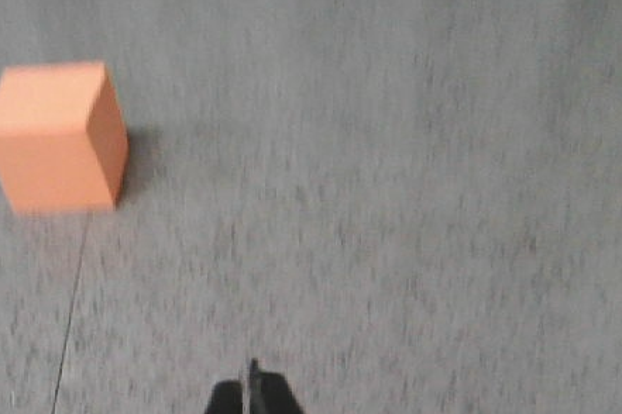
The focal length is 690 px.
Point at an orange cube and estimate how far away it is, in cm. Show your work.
Location: (52, 133)
Edges: (48, 66), (57, 210)
Apparent size = √((57 - 48)² + (210 - 66)²) = 144 px
Real size ≈ 8.4 cm
Depth = focal length × real size / apparent size = 690 × 8.4 / 144 = 40.2 cm
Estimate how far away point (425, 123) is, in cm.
43.2
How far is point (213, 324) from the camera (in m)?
0.34
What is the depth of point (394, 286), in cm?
34.6
